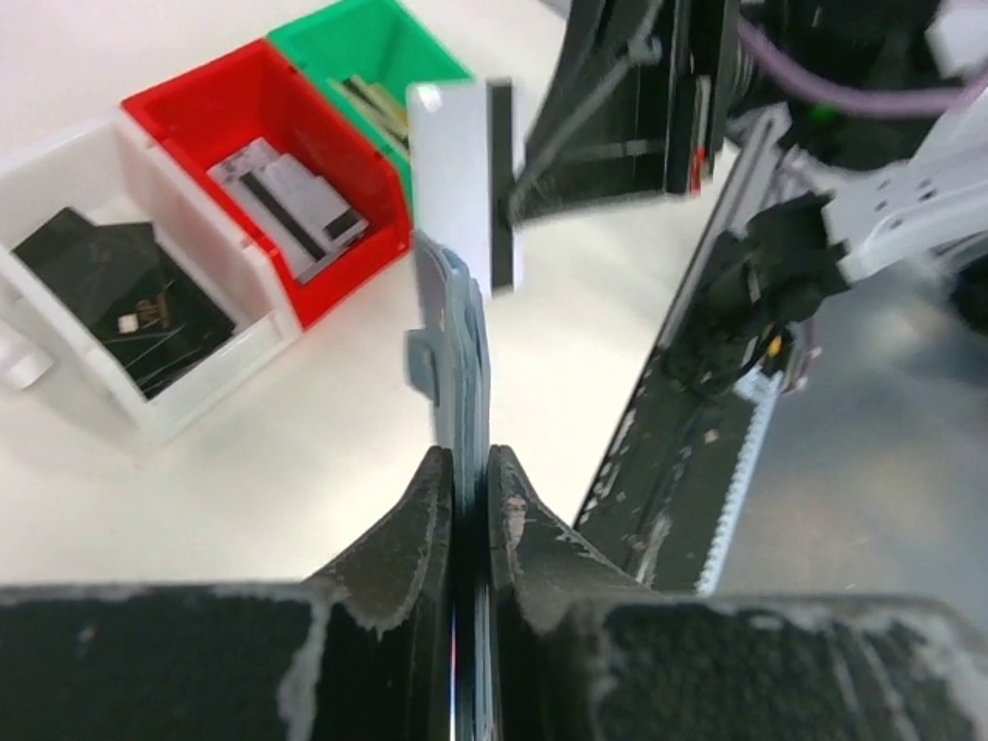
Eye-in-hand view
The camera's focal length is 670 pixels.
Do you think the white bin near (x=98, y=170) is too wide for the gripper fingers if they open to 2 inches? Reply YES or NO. YES.
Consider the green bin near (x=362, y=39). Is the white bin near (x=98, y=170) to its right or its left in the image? left
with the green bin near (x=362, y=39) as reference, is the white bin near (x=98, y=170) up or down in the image down
